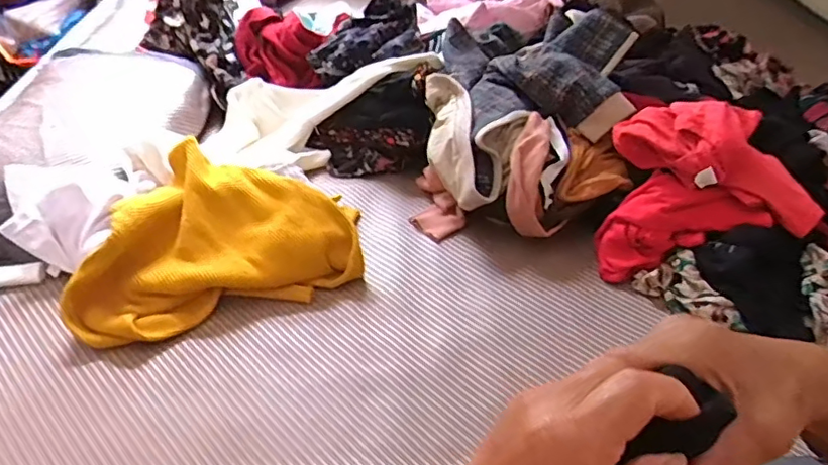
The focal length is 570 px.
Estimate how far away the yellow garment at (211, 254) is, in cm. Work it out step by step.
Edges: (60, 298), (359, 216)
True size ~ 47.4 cm
Size in the image = sqrt((359 - 60)**2 + (298 - 216)**2) = 310 px
Depth = focal length * true size / size in the image = 570 * 47.4 / 310 = 87.2 cm
